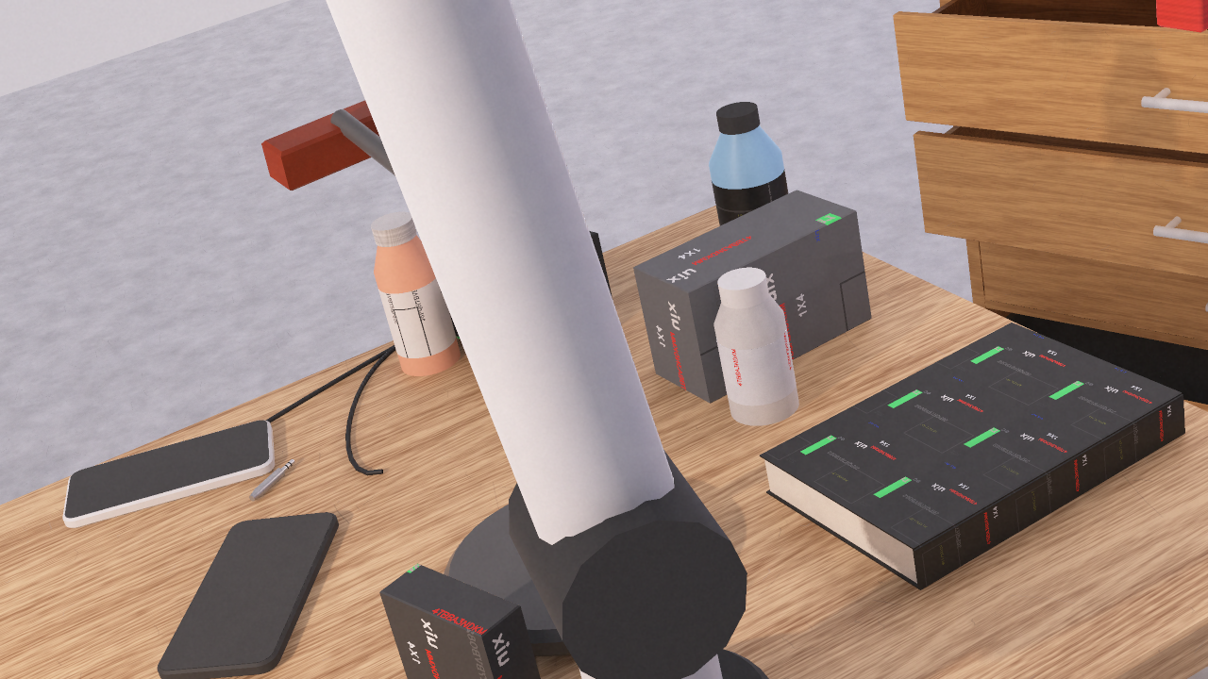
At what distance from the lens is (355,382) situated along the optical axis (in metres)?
1.229

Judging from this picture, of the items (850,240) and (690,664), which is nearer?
(690,664)

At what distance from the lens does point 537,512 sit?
27.99 inches

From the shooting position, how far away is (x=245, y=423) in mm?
1188

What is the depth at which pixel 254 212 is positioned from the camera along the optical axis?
3.844 meters

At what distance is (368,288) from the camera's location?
334.3cm

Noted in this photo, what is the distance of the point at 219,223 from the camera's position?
12.549 feet

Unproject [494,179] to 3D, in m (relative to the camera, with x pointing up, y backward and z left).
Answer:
(0.059, -0.625, 0.040)

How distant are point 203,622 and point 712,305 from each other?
1.208 feet

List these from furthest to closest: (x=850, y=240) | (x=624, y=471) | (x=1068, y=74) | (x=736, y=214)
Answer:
(x=1068, y=74) > (x=736, y=214) > (x=850, y=240) > (x=624, y=471)

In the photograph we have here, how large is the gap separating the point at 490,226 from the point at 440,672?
1.023ft

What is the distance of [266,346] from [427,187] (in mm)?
2633

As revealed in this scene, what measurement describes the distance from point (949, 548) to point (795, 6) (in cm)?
365.0

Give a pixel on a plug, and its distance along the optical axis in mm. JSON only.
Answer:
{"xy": [270, 481], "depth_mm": 1114}

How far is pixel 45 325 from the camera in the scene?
3503 mm

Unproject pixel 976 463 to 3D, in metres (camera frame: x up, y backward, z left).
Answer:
(-0.069, -0.931, -0.206)

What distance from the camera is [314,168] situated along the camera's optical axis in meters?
0.953

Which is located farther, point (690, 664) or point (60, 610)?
point (60, 610)
